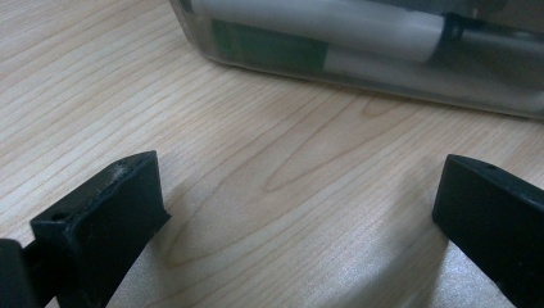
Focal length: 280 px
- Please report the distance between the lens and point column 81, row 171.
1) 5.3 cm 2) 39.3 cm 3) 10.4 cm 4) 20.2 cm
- 3
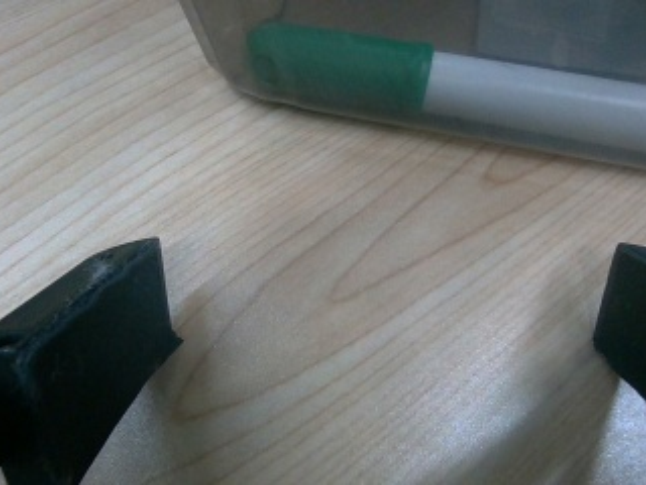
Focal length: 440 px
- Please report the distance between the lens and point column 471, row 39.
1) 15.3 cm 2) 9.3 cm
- 2
